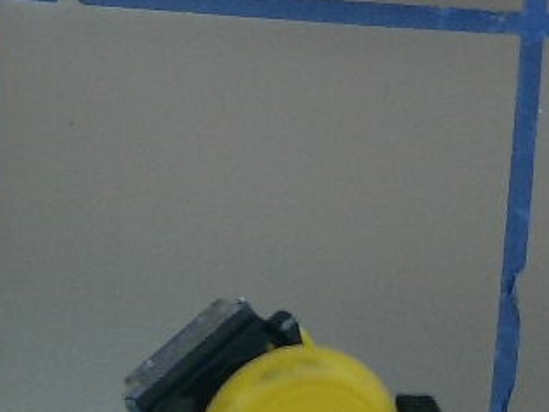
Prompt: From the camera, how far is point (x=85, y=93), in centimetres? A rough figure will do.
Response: About 35 centimetres.

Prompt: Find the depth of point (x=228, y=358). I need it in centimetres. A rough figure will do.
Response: Its depth is about 18 centimetres.

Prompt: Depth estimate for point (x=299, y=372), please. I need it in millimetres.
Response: It's about 150 millimetres away.

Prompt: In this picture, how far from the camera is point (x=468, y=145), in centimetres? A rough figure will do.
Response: 35 centimetres or so.

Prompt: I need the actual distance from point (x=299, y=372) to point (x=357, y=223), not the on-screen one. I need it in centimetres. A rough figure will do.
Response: About 21 centimetres, straight-line.

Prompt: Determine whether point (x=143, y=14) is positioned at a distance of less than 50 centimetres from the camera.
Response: yes

